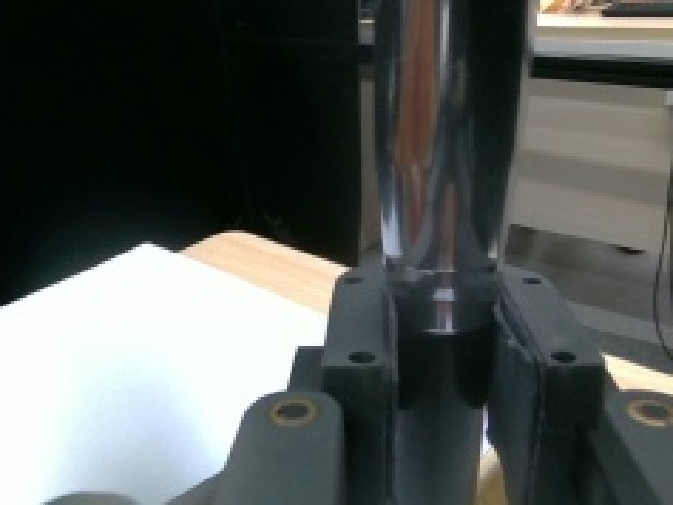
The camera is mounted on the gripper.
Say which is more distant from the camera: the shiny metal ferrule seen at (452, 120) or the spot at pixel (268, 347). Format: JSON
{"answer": "spot at pixel (268, 347)"}

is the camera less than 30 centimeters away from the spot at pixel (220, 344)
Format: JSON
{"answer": false}

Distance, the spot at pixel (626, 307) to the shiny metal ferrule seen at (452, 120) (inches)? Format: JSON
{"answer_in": 69.3}

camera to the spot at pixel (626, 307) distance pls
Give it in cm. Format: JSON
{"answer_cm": 163.9}

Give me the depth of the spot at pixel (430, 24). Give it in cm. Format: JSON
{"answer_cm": 7.0}

